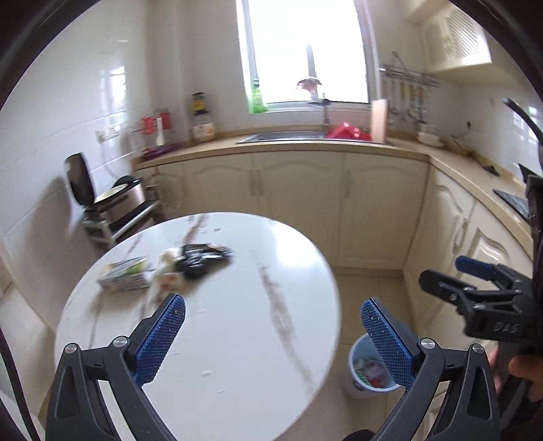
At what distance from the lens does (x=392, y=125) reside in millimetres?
1172

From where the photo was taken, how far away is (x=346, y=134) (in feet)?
3.31

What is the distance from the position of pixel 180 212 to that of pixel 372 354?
1.28m

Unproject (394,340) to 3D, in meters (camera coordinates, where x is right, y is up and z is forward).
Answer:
(0.050, -0.042, 0.072)

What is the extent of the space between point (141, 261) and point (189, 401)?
0.27 meters

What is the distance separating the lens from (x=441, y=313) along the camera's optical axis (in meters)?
0.63

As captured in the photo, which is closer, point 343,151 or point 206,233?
point 206,233

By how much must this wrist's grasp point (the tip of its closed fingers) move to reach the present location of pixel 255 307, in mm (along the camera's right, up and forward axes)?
(-26, -63, 164)

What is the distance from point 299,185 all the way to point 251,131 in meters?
0.72

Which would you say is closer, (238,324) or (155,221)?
(238,324)

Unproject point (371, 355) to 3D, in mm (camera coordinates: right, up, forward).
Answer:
(408, -483, 738)

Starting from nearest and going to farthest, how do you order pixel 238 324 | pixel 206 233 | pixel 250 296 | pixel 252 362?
pixel 252 362, pixel 238 324, pixel 250 296, pixel 206 233

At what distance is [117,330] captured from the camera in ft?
0.84

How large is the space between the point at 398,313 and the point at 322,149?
93.0cm

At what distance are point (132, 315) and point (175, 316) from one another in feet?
0.90

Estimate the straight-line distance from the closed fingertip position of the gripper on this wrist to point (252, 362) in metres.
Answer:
0.15

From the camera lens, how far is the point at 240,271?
1.187 feet

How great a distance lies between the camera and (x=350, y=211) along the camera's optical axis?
1.04 m

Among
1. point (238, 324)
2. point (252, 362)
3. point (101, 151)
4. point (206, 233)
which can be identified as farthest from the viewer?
point (101, 151)

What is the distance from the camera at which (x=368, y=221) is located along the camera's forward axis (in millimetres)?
1048

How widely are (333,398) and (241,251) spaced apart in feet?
2.44

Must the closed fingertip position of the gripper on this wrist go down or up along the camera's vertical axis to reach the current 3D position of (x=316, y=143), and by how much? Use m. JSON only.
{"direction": "up", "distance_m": 0.465}

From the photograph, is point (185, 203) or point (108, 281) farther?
point (185, 203)

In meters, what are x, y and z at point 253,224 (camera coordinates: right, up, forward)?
(-0.047, 0.033, 0.490)

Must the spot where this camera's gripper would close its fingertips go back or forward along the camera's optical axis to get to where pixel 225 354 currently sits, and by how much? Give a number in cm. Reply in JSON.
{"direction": "forward", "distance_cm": 10.4}

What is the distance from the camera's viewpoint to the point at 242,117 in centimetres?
138.0

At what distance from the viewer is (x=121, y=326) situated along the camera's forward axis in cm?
26.7
